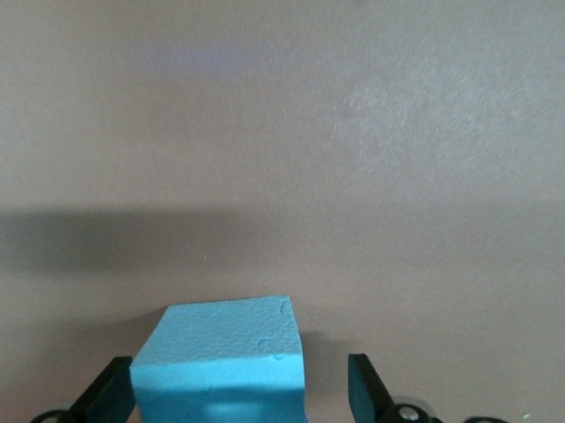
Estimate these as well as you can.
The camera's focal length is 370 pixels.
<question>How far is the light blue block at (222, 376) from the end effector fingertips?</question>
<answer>Approximately 4.4 cm</answer>
